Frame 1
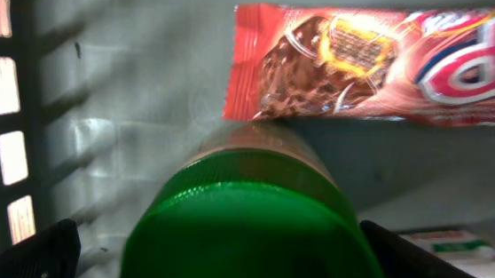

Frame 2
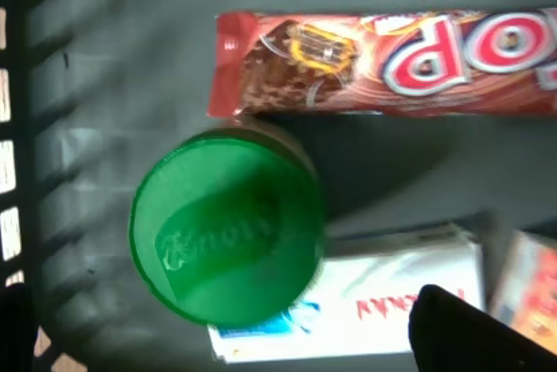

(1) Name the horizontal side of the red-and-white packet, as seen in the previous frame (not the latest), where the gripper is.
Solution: left
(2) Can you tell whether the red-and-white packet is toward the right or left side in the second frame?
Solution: right
